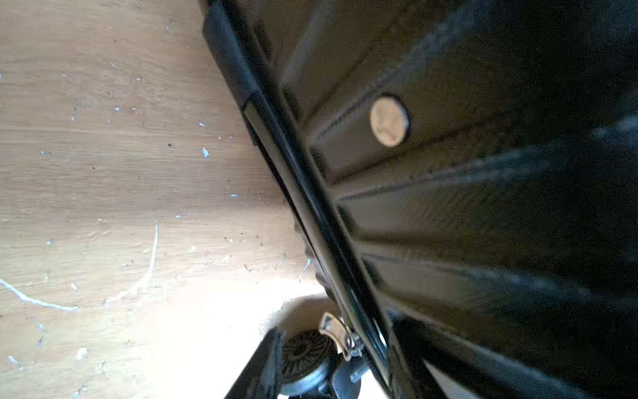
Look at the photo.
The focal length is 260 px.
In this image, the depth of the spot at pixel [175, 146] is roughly 0.196 m.
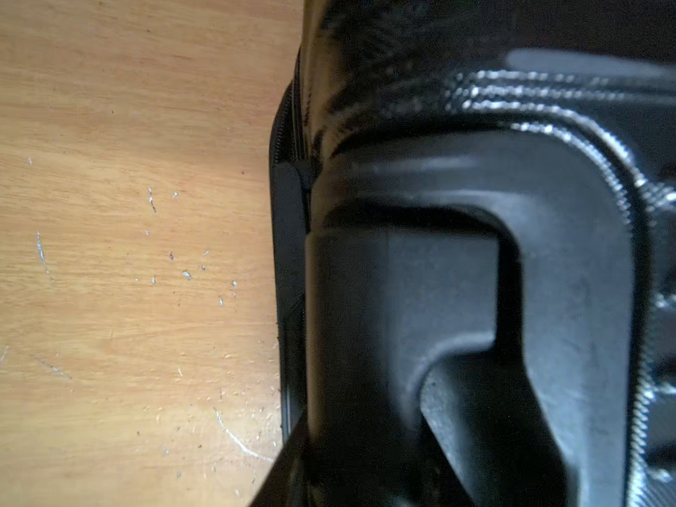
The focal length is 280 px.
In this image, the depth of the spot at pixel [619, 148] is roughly 0.059 m.
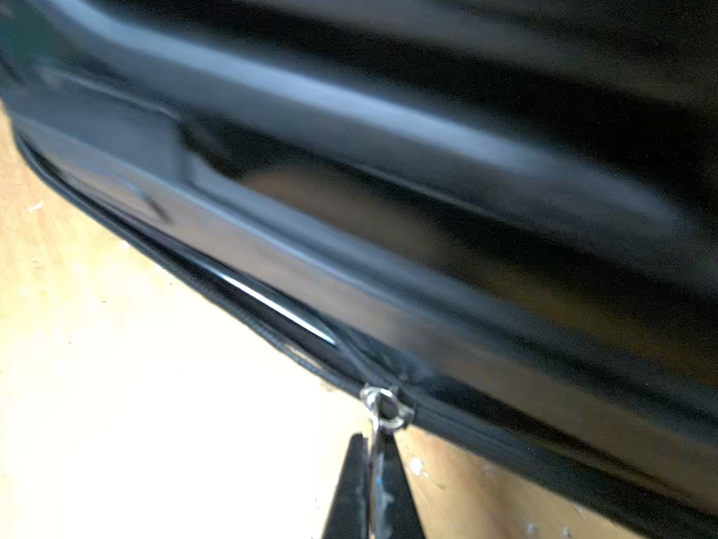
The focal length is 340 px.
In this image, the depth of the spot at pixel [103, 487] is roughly 0.164 m.
